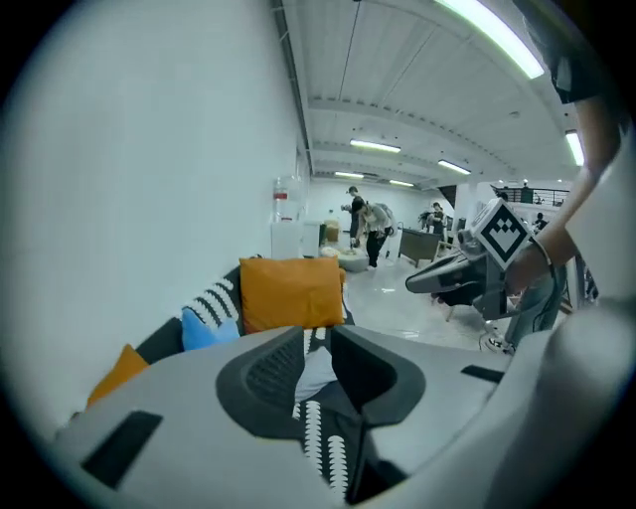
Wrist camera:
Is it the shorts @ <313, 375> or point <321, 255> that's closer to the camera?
shorts @ <313, 375>

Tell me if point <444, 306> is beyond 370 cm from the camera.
No

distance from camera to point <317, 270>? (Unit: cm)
79.9

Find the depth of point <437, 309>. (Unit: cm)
155.3

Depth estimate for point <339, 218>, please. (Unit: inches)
202.9

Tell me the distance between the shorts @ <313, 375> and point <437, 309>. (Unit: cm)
190.0

